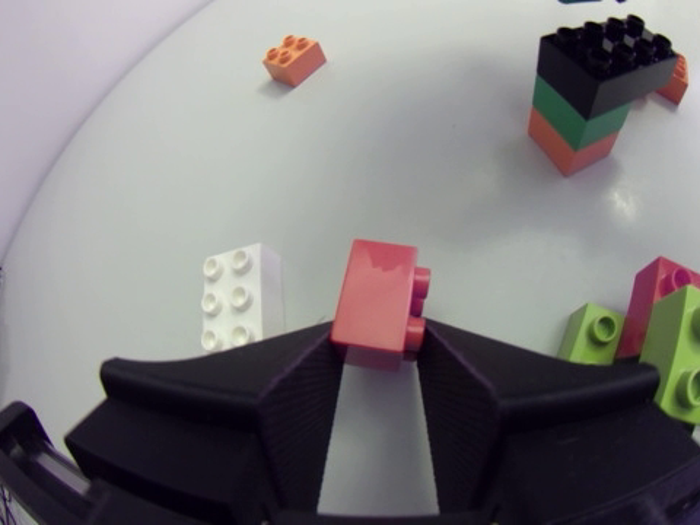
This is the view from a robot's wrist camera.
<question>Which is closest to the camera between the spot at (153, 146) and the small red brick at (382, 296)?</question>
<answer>the small red brick at (382, 296)</answer>
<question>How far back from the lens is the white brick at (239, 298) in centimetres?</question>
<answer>approximately 13.0 cm</answer>
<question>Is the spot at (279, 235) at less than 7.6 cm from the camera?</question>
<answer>no</answer>
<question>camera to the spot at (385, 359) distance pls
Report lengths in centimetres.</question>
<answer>approximately 10.1 cm</answer>
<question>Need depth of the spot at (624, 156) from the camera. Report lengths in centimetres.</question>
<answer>approximately 11.3 cm</answer>
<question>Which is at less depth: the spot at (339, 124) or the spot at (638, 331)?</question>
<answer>the spot at (638, 331)</answer>
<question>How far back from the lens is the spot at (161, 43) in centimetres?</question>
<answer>approximately 38.8 cm</answer>
